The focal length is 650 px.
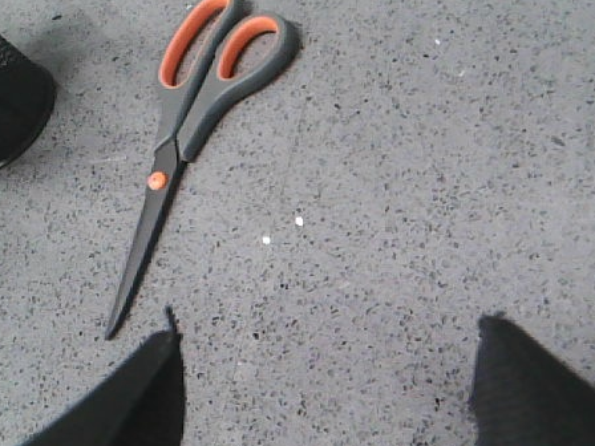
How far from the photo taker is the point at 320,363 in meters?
0.27

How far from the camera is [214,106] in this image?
0.34m

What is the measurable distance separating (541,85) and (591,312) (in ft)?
0.34

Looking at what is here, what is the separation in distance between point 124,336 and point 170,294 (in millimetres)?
29

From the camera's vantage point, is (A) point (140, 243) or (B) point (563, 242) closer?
(B) point (563, 242)

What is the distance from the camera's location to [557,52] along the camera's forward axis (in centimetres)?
28.3

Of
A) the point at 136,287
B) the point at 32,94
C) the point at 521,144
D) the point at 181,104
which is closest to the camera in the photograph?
the point at 521,144

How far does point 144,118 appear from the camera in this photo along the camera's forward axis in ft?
1.20

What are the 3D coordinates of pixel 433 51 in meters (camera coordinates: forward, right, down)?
(0.310, 0.066, -0.084)

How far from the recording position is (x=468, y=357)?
0.805 ft

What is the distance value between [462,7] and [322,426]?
20.7 cm

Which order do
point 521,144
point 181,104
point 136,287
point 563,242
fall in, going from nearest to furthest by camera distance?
1. point 563,242
2. point 521,144
3. point 136,287
4. point 181,104

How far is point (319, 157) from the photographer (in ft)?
1.02

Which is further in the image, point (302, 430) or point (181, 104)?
point (181, 104)

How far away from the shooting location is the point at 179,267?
0.32 m

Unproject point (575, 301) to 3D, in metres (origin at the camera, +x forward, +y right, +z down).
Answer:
(0.238, 0.103, 0.029)

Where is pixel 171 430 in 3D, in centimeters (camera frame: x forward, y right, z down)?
(10.4, -1.9, 3.2)

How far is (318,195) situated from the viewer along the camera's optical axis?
30.1 cm

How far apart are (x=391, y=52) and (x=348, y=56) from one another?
23mm

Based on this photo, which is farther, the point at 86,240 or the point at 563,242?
the point at 86,240

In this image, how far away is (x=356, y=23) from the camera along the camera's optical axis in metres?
0.34

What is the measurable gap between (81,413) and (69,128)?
0.33m

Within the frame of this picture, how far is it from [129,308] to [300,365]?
9.4 centimetres
